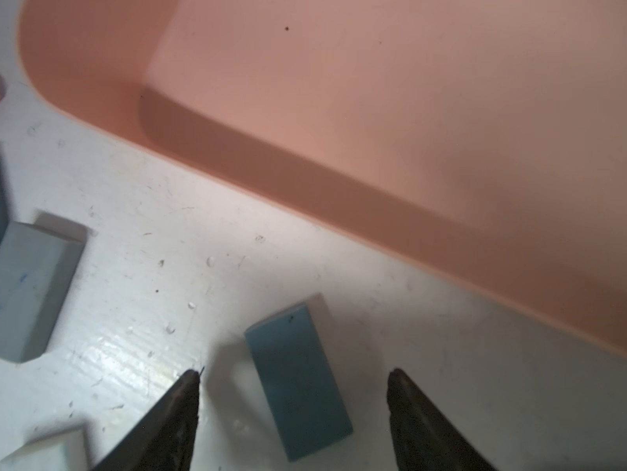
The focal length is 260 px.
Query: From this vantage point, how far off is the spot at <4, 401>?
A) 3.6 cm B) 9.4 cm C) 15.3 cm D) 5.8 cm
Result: B
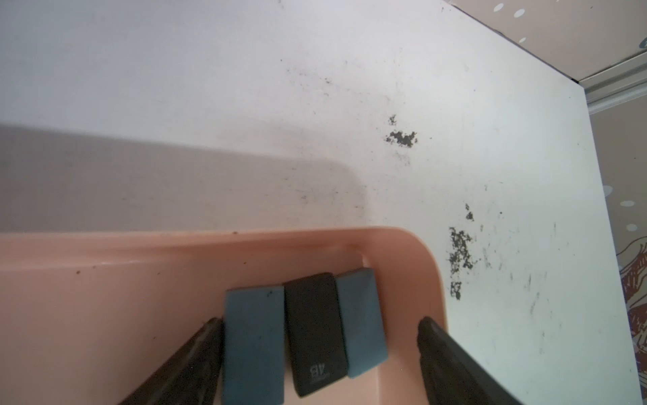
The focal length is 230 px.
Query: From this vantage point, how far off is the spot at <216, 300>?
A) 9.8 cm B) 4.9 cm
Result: A
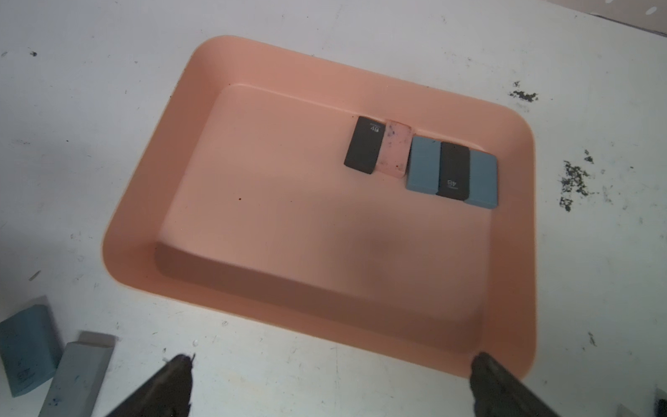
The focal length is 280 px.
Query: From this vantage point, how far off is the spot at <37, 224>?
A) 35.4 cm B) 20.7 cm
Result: B
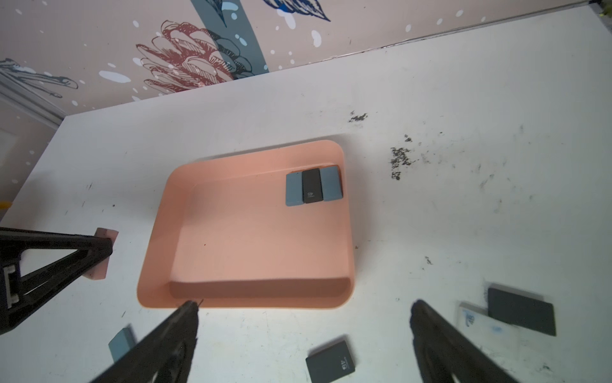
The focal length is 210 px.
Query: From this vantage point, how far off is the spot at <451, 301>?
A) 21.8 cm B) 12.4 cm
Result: A
